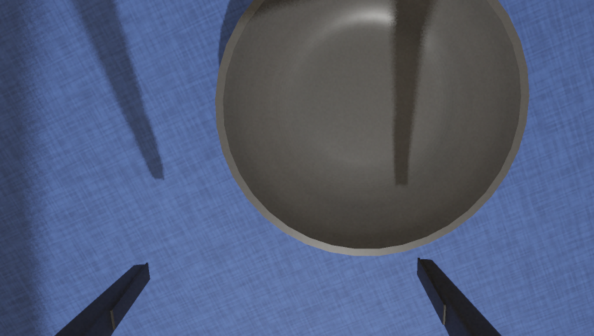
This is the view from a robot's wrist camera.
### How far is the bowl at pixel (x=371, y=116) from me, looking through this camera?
Roughly 0.181 m.

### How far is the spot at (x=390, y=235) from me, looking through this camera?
Roughly 0.177 m.

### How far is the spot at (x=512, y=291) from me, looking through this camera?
Roughly 0.203 m.

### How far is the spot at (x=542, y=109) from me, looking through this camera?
Roughly 0.183 m.

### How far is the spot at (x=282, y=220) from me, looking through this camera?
Roughly 0.172 m.

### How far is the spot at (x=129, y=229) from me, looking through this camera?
Roughly 0.198 m.

